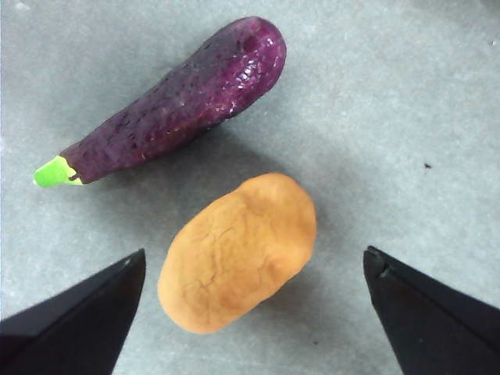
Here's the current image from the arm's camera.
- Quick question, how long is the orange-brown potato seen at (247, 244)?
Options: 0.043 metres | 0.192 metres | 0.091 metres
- 0.091 metres
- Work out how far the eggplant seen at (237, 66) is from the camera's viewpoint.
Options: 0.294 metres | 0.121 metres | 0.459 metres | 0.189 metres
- 0.189 metres
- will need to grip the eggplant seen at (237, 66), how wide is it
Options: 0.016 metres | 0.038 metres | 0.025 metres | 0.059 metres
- 0.038 metres
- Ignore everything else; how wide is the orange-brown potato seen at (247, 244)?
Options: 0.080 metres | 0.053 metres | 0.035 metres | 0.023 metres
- 0.053 metres
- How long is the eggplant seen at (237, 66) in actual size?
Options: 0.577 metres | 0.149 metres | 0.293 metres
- 0.149 metres
